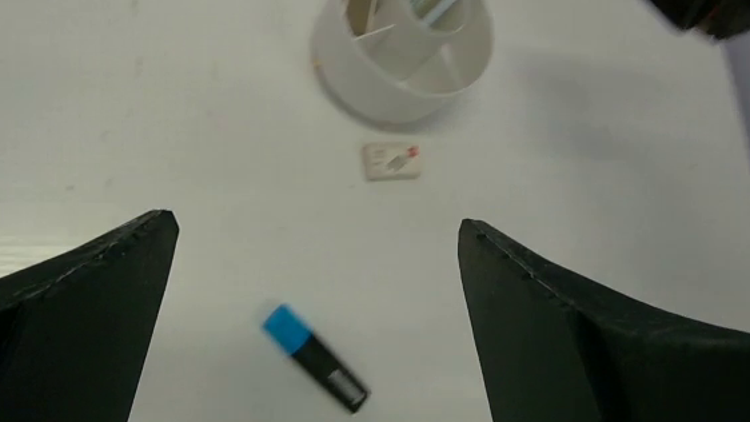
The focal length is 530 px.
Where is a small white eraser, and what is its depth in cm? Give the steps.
Location: (390, 162)
Endpoints: (363, 161), (421, 161)
Span in pixels = 421 - 363 = 58 px
True span: about 5.7 cm
Depth = focal length * true span / span in pixels = 530 * 5.7 / 58 = 52.1 cm
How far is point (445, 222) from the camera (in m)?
0.51
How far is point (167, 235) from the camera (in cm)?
14.8
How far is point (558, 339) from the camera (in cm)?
8.1
